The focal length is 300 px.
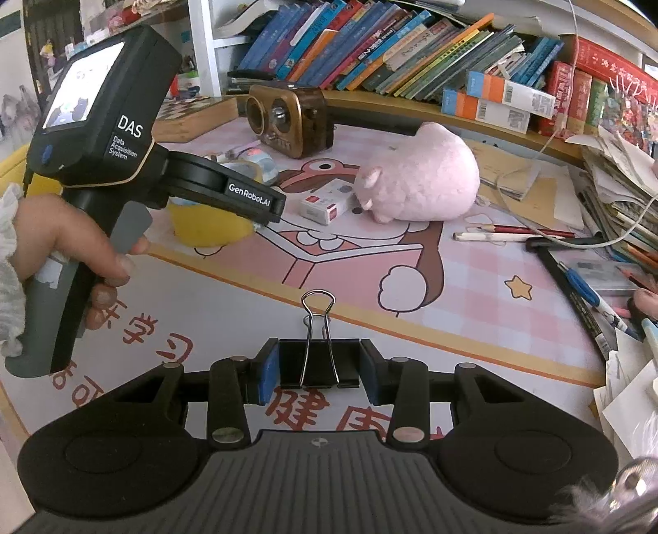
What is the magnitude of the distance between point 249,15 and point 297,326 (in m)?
0.58

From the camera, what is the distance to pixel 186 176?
122 millimetres

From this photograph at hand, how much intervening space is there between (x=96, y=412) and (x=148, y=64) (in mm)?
120

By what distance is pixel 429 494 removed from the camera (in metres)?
0.04

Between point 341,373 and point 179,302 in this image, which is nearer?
point 341,373

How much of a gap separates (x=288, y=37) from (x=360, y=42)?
5.86 inches

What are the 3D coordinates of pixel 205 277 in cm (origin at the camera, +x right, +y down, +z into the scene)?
(-8.4, 0.4, 21.8)

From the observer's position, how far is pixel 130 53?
2.99 inches

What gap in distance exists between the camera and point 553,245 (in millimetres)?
220

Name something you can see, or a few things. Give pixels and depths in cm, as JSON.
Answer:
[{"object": "roll", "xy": [206, 226], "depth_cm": 23.0}, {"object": "black binder clip", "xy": [317, 362], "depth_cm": 12.7}]

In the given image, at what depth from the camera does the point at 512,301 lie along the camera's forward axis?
18.9 cm

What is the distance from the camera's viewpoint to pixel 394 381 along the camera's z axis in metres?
0.09

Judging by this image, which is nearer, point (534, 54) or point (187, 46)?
point (534, 54)

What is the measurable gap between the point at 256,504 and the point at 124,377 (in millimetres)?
166

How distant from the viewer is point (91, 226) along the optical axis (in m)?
0.10

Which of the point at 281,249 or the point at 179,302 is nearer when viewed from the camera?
the point at 179,302

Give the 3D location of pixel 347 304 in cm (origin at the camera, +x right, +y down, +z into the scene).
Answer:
(1.9, 2.1, 19.6)

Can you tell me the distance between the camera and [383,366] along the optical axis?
0.10 metres
